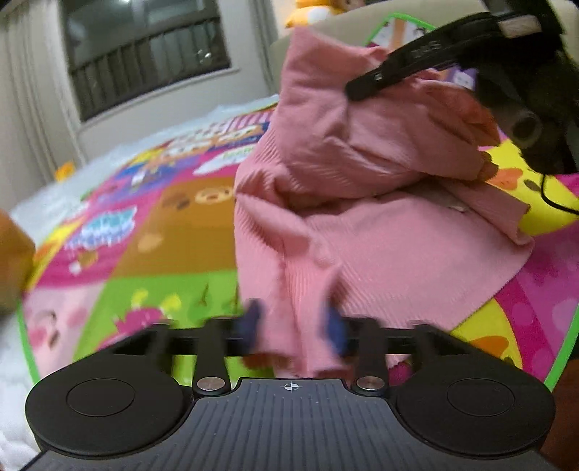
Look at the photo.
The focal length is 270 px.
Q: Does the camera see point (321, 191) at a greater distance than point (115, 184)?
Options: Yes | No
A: No
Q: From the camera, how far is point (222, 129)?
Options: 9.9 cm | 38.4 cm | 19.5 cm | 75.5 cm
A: 75.5 cm
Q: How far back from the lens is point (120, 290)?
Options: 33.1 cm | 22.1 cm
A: 22.1 cm
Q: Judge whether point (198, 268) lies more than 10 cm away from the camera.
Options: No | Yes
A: Yes
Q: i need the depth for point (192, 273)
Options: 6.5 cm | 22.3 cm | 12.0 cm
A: 22.3 cm
